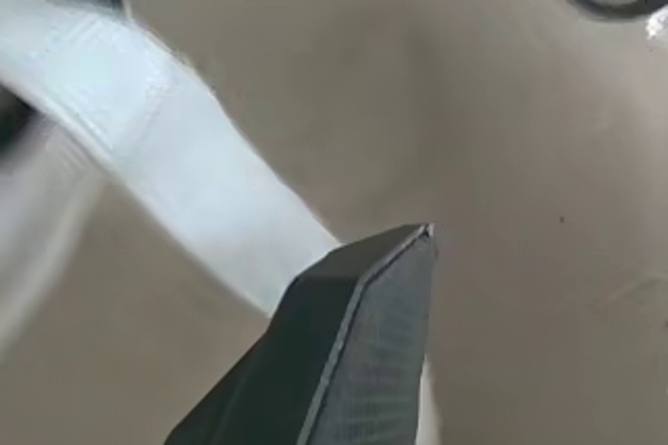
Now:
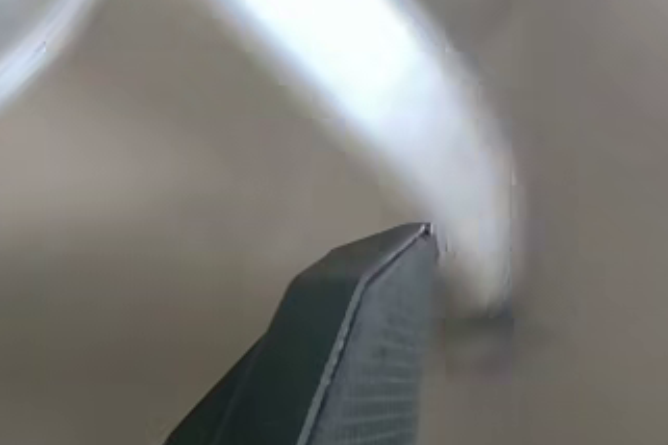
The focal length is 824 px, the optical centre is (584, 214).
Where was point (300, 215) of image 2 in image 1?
hidden
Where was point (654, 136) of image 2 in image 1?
[570, 273]
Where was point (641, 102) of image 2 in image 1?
[559, 242]
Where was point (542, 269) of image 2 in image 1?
[466, 415]
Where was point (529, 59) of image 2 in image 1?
[455, 217]
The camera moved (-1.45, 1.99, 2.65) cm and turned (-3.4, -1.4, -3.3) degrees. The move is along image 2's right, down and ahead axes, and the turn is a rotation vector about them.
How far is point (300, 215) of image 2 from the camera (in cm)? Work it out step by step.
Same point in image 1: hidden, so can't triangulate
Depth ≈ 12.1 cm
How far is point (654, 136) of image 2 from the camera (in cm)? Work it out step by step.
Same point in image 1: (570, 273)
Lens distortion: small
Corrected for the turn = (570, 273) rotated by (3.4, 1.4, 3.3) degrees = (588, 224)
Shift in y = 224 − 136 = 88 px
Pixels from centre = 224 − 214 = 10 px
Depth = (focal length × move down − pixels from centre × move ahead) / shift = (824 × 1.99 − 10 × 2.65) / 88 = (1639.76 − 26.5) / 88 = 1613.26 / 88 = 18.3 cm
